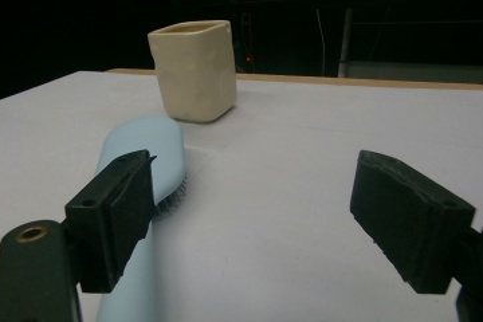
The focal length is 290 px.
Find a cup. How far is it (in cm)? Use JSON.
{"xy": [191, 44], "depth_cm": 30.8}
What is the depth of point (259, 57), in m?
1.720
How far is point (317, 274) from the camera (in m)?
0.171
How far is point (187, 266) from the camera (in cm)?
18.5
